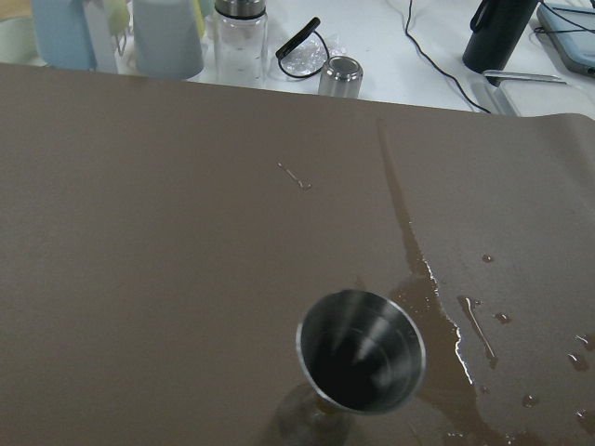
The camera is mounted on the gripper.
[request] The point at column 385, row 34 from the point at column 145, row 293, distance? Measure in m.
[reply] approx. 0.661 m
[request] The point at column 165, row 384 from the point at column 518, row 232, distance? Measure in m.
[reply] approx. 0.295 m
[request] The point at column 337, row 128 from the point at column 453, row 212, distance? Measure in m.
[reply] approx. 0.134 m
[request] Estimate how far from the lens the point at column 518, row 232 is. Measure in m.
[reply] approx. 0.360 m
